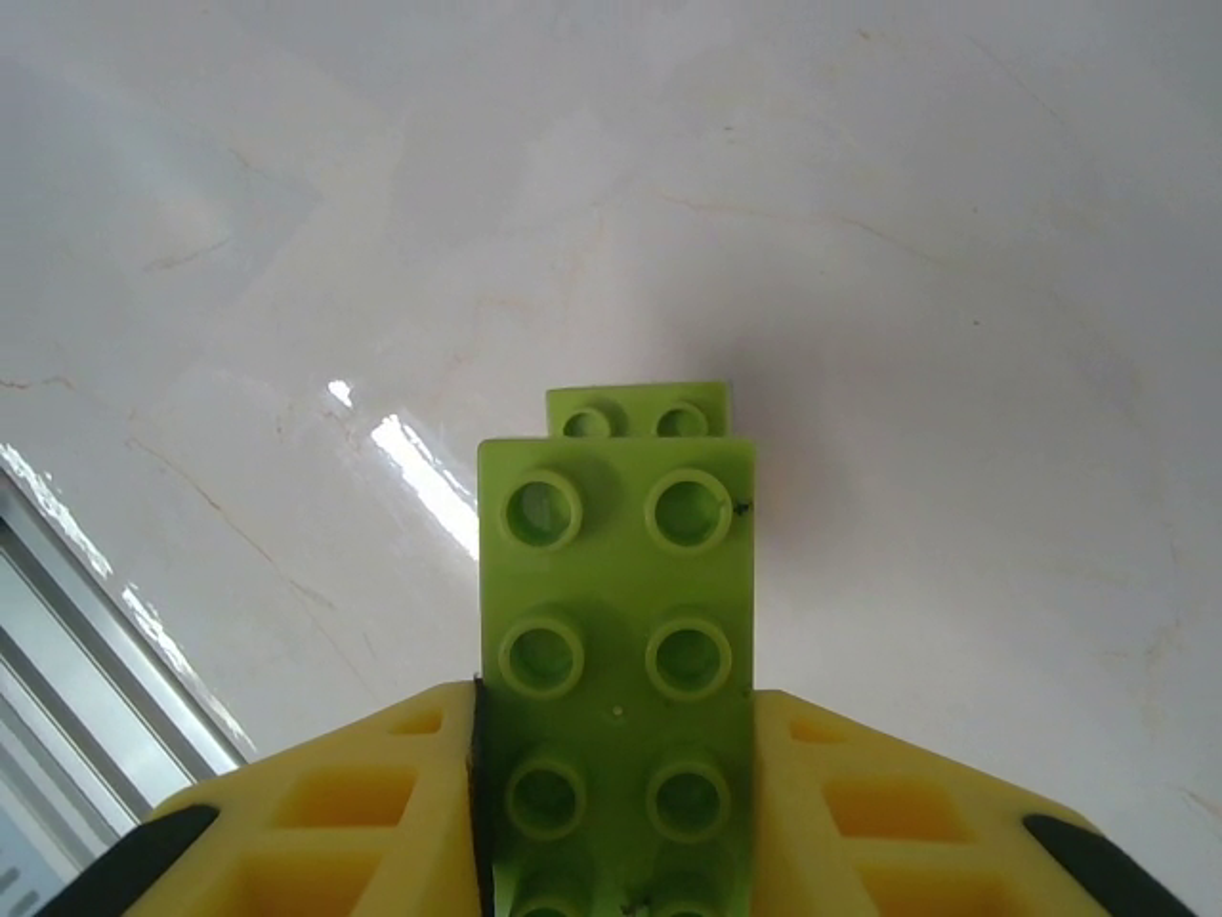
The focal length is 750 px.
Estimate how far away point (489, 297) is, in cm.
21.0
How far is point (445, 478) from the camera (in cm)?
21.9
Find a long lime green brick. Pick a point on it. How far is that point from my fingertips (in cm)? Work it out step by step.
Where the fingertips would meet: at (618, 727), depth ≈ 9.4 cm
Long lime green brick: at (617, 543), depth ≈ 8.2 cm
Forward = object depth − fingertip depth = 8.2 − 9.4 = -1.2 cm
Right of the fingertips ≈ 0.0 cm
Down from the fingertips ≈ -2.4 cm
Distance = √(forward² + right² + down²) = √((-1.2)² + 0.0² + (-2.4)²) = 2.7 cm
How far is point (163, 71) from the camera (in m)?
0.221
